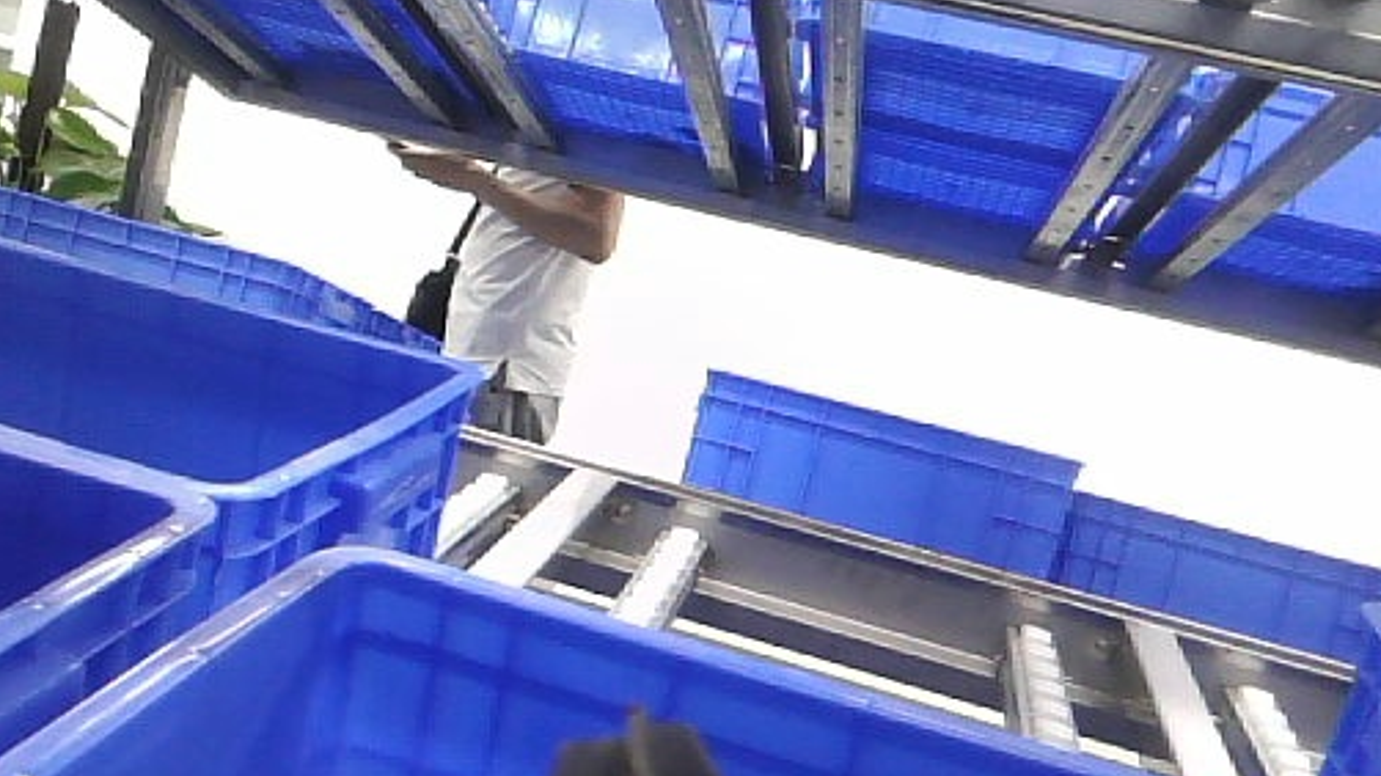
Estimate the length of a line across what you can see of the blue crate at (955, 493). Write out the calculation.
Real size ~ 42.5 cm
Edges: (696, 428), (1064, 521)
Size in the image = sqrt((1064 - 696)**2 + (521 - 428)**2) = 380 px
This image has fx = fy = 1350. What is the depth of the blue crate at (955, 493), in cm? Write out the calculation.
Distance = focal length * real size / size in the image = 1350 * 42.5 / 380 = 151.0 cm
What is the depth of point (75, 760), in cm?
35.7
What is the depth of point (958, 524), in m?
1.540
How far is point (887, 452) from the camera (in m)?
1.548
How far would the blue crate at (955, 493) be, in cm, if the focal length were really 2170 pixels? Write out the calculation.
Distance = focal length * real size / size in the image = 2170 * 42.5 / 380 = 242.7 cm
